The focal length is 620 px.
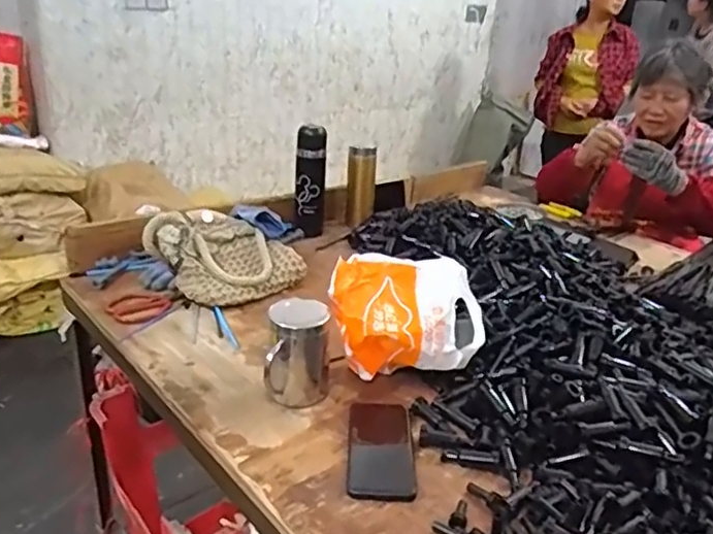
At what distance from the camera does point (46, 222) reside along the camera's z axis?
83.81 inches

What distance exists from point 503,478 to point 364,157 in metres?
0.81

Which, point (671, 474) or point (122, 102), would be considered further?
point (122, 102)

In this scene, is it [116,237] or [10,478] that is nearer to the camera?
[116,237]

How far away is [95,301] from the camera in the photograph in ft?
3.31

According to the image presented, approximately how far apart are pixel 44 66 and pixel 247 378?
193.4cm

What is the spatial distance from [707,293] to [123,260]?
102.2cm

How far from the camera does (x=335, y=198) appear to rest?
145.0 centimetres

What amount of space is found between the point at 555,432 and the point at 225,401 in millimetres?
406

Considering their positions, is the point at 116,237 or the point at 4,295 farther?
the point at 4,295

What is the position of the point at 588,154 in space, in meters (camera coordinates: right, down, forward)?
(0.536, -0.261, 1.439)

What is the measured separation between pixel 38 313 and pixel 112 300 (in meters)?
1.36

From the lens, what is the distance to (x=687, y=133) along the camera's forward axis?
5.070 feet

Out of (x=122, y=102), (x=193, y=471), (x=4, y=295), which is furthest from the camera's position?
(x=122, y=102)

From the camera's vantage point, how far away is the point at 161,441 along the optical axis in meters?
1.22

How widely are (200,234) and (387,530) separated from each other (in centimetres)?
63.4

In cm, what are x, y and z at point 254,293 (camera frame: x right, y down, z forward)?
(-16.7, 4.3, 102.3)

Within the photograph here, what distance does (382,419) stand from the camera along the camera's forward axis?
0.89 m

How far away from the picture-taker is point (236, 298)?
1012 mm

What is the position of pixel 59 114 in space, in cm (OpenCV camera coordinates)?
(-112.7, -57.7, 237.2)

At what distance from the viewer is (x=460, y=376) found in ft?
2.77

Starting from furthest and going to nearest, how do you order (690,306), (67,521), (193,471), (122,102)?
(122,102) → (193,471) → (67,521) → (690,306)

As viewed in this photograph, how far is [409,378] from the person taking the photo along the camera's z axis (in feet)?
2.79
